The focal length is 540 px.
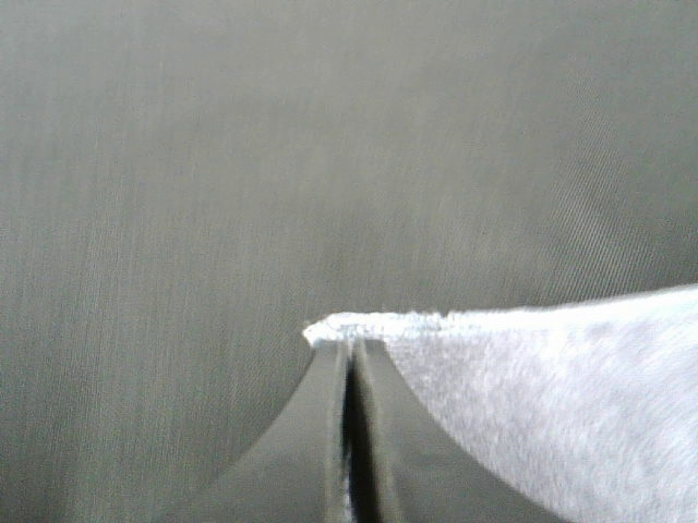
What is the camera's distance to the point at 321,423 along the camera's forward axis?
3.25 inches

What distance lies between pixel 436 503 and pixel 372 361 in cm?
4.3

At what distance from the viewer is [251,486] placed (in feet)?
0.216

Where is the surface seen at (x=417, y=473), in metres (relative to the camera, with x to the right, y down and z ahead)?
(0.009, 0.030, 0.069)

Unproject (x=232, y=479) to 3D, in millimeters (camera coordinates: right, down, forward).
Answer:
(-14, 30, 68)

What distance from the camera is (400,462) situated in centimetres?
7.2

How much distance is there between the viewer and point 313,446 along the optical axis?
76 mm

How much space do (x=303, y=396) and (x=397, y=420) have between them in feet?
0.057

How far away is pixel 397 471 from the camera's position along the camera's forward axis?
2.77 inches

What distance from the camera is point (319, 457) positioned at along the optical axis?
7.3 centimetres

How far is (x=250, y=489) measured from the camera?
0.213 feet

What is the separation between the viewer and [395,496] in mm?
65

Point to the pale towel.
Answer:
(544, 392)
